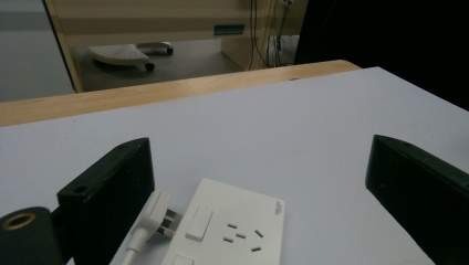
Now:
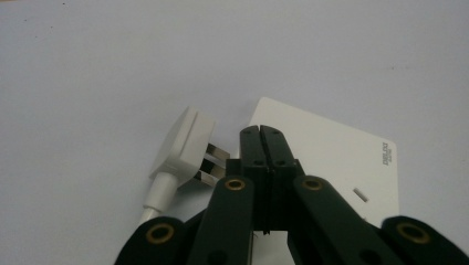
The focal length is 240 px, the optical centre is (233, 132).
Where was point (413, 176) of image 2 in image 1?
[305, 222]
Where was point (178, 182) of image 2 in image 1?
[148, 233]
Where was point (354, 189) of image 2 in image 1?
[255, 230]
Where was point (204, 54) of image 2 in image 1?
[170, 150]
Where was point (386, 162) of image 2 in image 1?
[277, 213]
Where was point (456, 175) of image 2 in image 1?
[332, 219]
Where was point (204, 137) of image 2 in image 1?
[164, 205]
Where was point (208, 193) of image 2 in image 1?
[168, 243]
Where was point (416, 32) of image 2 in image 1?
[316, 125]
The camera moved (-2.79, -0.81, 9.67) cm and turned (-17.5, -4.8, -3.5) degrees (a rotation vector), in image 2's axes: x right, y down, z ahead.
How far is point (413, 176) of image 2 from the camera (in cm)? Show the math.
Same point in image 1: (305, 222)
Lens distortion: small
With the camera's turn undone = (305, 222) rotated by (17.5, 4.8, 3.5) degrees = (319, 151)
Disparity in x = 319 - 413 = -94 px
Pixels from centre = 319 - 233 = 86 px
Depth = (focal length × move right - pixels from centre × move ahead) / disparity = (240 × (-2.79) - 86 × 9.67) / (-94) = (-669.6 - 831.62) / (-94) = -1501.22 / (-94) = 16.0 cm
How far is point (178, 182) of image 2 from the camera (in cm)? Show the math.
Same point in image 1: (148, 233)
Lens distortion: small
With the camera's turn undone = (148, 233) rotated by (17.5, 4.8, 3.5) degrees = (172, 149)
Disparity in y = 149 - 182 = -33 px
Pixels from centre = 149 - 132 = 17 px
Depth = (focal length × move down - pixels from centre × move ahead) / disparity = (240 × (-0.81) - 17 × 9.67) / (-33) = (-194.4 - 164.39) / (-33) = -358.79 / (-33) = 10.9 cm
